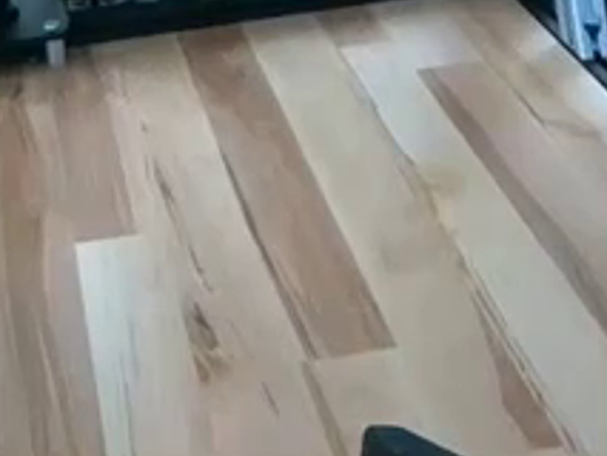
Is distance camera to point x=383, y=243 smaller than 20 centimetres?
no

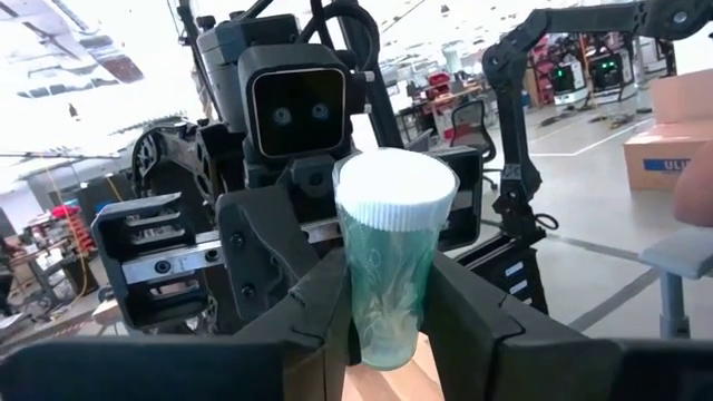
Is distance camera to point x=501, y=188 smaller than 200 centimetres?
yes

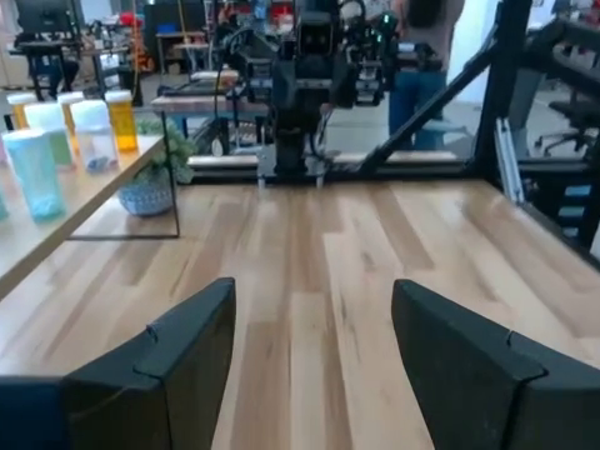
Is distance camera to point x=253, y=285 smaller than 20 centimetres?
no

